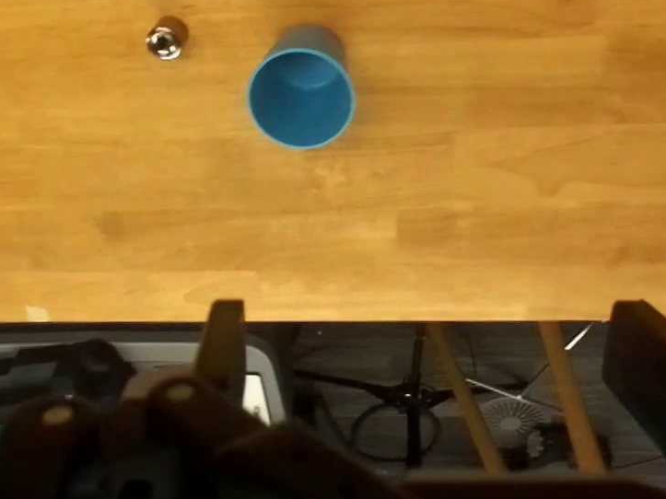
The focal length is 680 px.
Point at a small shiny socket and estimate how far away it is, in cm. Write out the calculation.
Location: (166, 38)
Edge pixels: (157, 58), (177, 18)
Size in the image = sqrt((177 - 157)^2 + (58 - 18)^2) = 45 px
True size ≈ 3.4 cm
Distance = focal length * true size / size in the image = 680 * 3.4 / 45 = 51.4 cm
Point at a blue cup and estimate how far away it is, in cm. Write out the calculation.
Location: (301, 98)
Edge pixels: (248, 102), (348, 76)
Size in the image = sqrt((348 - 248)^2 + (102 - 76)^2) = 103 px
True size ≈ 8.1 cm
Distance = focal length * true size / size in the image = 680 * 8.1 / 103 = 53.5 cm
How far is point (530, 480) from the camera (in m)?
0.10
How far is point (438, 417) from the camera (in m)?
1.78
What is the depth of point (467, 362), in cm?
175.8
